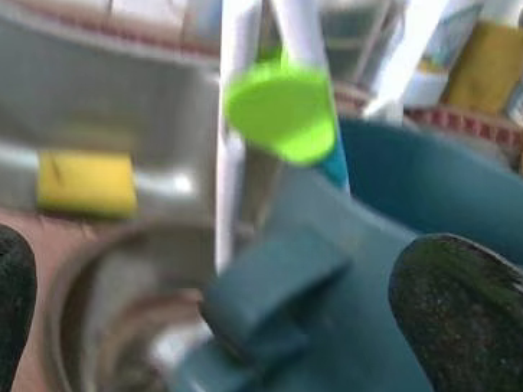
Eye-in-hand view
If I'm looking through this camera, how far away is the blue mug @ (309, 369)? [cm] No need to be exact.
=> The depth is 16 cm.
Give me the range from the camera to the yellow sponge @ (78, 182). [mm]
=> The depth is 561 mm.
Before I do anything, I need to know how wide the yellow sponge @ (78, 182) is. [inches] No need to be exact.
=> Approximately 4 in.
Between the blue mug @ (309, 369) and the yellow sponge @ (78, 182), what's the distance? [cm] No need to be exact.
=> It comes to 43 cm.
